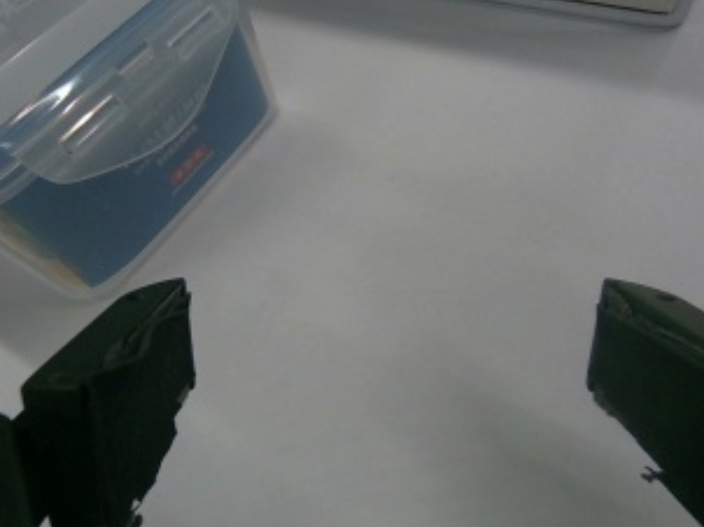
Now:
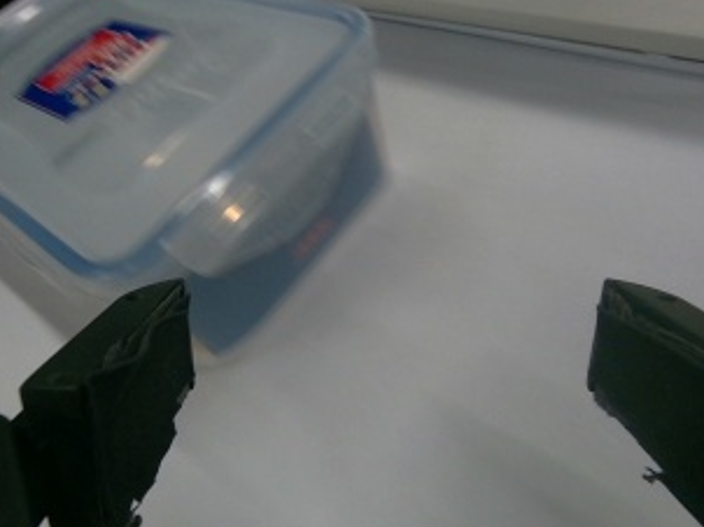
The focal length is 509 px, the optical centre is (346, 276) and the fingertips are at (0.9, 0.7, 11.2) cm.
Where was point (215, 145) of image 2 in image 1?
[65, 53]
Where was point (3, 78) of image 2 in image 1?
out of view
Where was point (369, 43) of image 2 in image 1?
out of view
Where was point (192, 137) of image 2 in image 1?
[40, 44]
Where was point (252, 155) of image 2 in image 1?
[101, 58]
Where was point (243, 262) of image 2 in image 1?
[102, 172]
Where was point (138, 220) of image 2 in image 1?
out of view
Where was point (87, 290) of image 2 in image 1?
out of view
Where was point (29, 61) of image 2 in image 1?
out of view
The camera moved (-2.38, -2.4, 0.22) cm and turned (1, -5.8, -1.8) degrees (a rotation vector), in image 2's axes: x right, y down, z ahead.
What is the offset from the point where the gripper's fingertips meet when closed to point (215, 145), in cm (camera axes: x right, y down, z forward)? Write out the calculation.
Same point in image 1: (65, 53)
Lens distortion: small
Without the rotation = (65, 53) rotated by (-1, 5.8, 1.8) degrees = (137, 66)
Shift in y = 66 - 145 = -79 px
Pixels from centre = 66 - 276 = -210 px
Depth = (focal length * move down - pixels from centre * move ahead) / shift = (509 * (-2.4) - (-210) * 0.22) / (-79) = (-1221.6 - (-46.2)) / (-79) = -1175.4 / (-79) = 14.9 cm
Right of the camera = (x - centre x) * depth / focal length = (215 - 346) * 14.9 / 509 = -3.8 cm
Down from the camera = (y - centre y) * depth / focal length = (145 - 276) * 14.9 / 509 = -3.8 cm
From the fingertips = (right, down, depth) - fingertips = (-3.8, -3.8, 14.9) - (0.9, 0.7, 11.2) = (-4.7, -4.5, 3.7) cm
If I closed now, would that point be between the fingertips? no
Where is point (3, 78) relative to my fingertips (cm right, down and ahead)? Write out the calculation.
Same point in image 1: out of view, so can't triangulate
Depth ~ 19.9 cm
Right of the camera ~ -13.6 cm
Down from the camera ~ -7.9 cm
From the fingertips = (right, down, depth) - fingertips = (-13.6, -7.9, 19.9) - (0.9, 0.7, 11.2) = (-14.5, -8.6, 8.7) cm
If I closed now, would that point be between the fingertips? no
